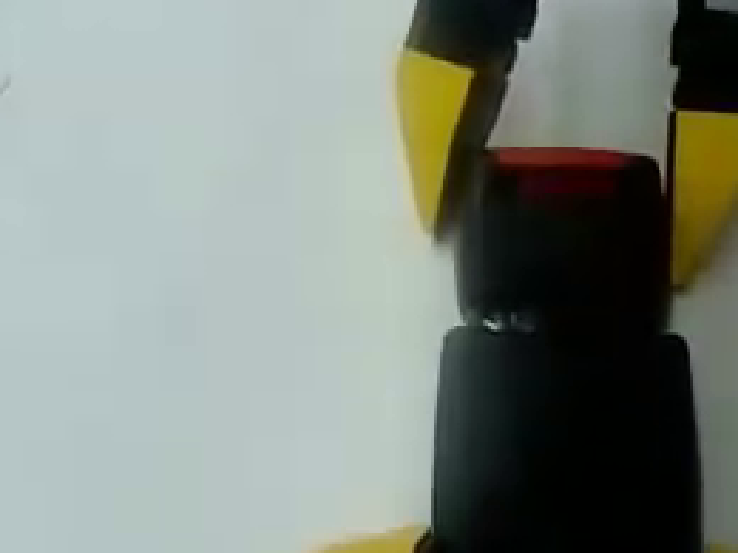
Input: Give me the range from the camera to pixel <222, 225>. (Unit: centimetres) Return JSON.
Output: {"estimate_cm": 18.7}
Input: Is it the case that pixel <217, 95> is closer to the camera than pixel <251, 551>? Return JSON.
Output: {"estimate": false}
Input: Need depth of pixel <512, 248> from the camera. (Unit: centimetres) Return JSON.
Output: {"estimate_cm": 13.1}
